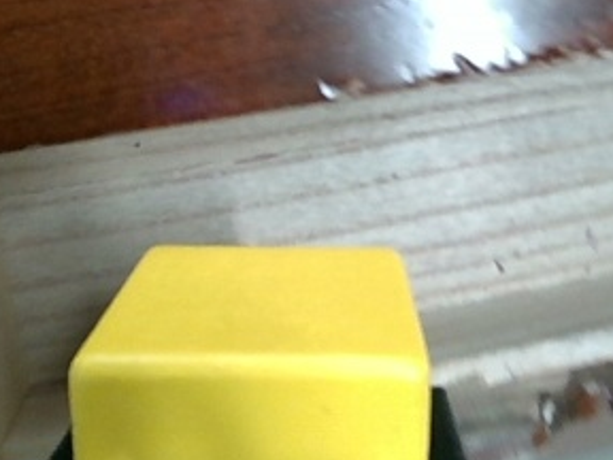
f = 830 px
Give an estimate of the distance between the spot at [439, 56] and the spot at [279, 130]. I need it in centimeters. Just the number.

9.3

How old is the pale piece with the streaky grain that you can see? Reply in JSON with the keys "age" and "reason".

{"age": null, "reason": "The photo can't show how old it is."}

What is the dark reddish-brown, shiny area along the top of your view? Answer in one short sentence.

It is a glossy surface that looks like varnished wood.

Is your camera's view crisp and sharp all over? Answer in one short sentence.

No, the image is soft and parts of it are blurry.

Distance between the spot at [539, 184] and the yellow block at [252, 403] please
I need it in centimeters. Just the number.

16.4

